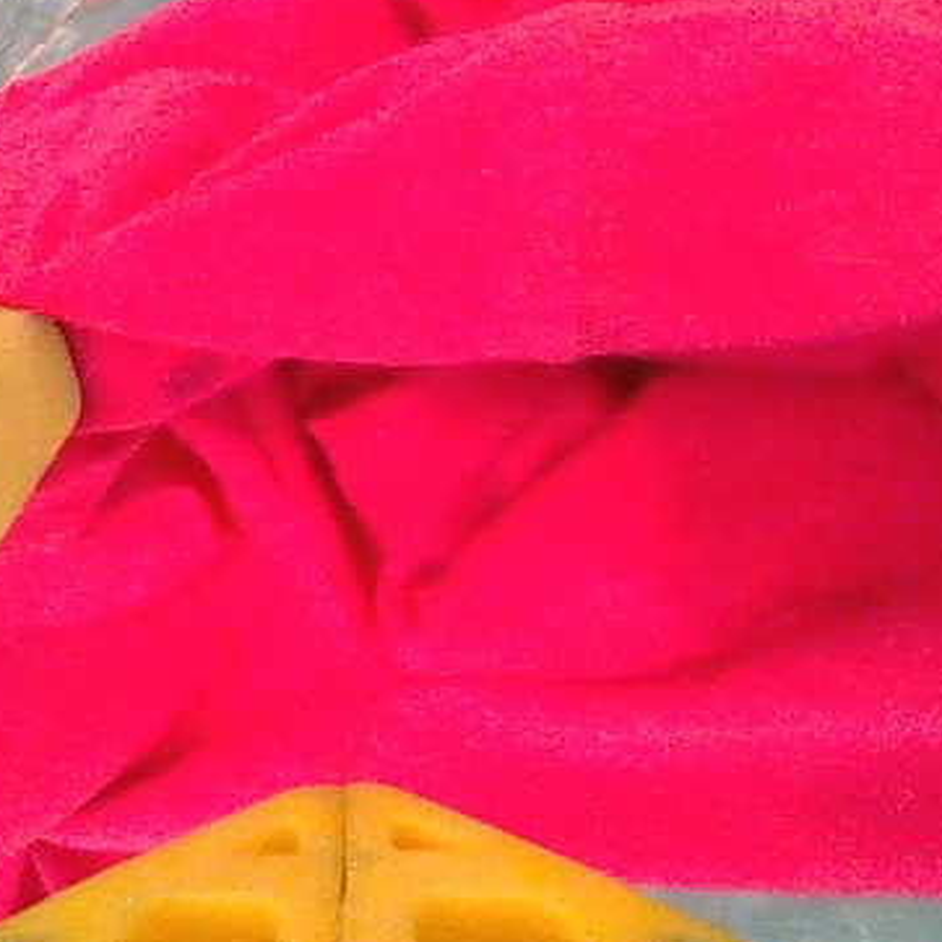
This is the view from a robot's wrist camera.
Wrist-cam up/down from the gripper axis toward the red cloth at 615,318	up
end effector to the red cloth at 615,318 axial (centimetres)	5.6
the red cloth at 615,318 left-right relation to gripper	right
